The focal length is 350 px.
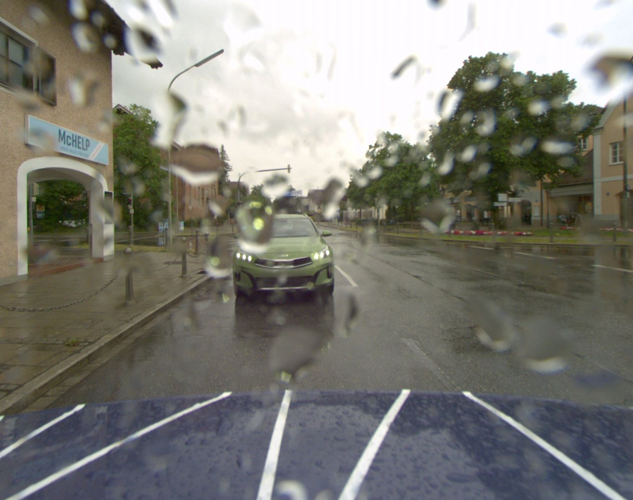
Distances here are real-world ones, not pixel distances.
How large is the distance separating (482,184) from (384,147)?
109 feet

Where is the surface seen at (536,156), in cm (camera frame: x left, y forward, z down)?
(-1465, 2407, -637)

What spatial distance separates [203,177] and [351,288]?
168ft

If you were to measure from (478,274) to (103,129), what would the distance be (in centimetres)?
1110

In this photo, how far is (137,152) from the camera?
99.5ft

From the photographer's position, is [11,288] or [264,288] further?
[11,288]

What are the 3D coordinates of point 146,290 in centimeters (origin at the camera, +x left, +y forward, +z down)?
(360, 714, 82)

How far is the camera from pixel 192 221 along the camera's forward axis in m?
45.3

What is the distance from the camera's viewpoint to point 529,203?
39.3m

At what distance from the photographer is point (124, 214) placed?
32.5 meters

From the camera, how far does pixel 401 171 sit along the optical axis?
4206cm

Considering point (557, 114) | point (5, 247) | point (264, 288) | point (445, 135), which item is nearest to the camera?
point (264, 288)

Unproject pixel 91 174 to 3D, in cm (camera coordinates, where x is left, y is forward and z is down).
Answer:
(622, 891, -207)

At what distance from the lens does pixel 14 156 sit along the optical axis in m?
6.42

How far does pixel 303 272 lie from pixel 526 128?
2592cm

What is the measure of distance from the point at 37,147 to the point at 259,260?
5.75 meters

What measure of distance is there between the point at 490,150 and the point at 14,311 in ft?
89.6

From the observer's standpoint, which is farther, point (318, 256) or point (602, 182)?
point (602, 182)

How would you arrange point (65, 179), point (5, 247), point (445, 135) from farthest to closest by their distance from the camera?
point (445, 135)
point (65, 179)
point (5, 247)

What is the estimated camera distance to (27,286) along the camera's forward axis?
22.8 feet

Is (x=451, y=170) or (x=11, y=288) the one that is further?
(x=451, y=170)

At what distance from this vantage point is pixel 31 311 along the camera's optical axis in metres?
5.48

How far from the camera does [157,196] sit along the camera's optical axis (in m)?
32.0
